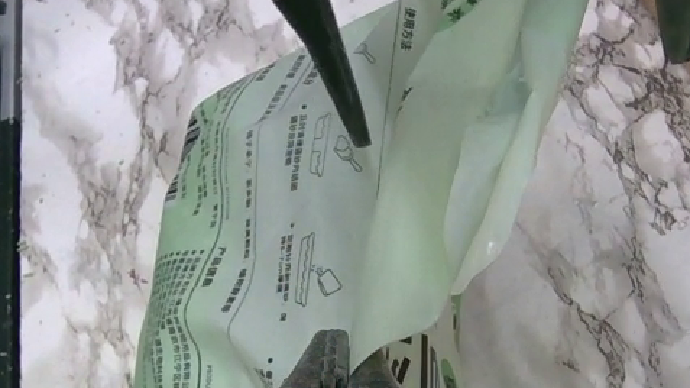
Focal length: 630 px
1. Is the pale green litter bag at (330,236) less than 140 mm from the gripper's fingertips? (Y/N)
Y
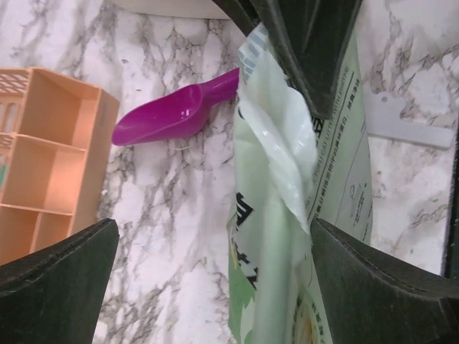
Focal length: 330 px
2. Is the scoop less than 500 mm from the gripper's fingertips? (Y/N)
Y
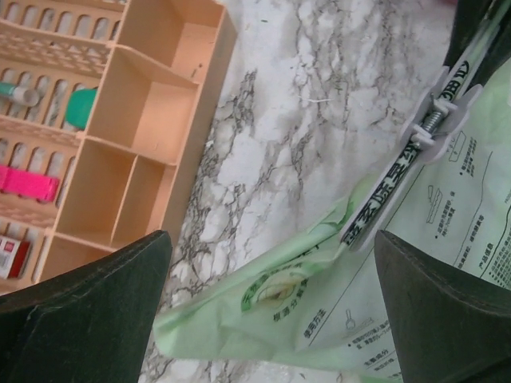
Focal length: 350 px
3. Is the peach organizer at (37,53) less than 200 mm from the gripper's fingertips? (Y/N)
N
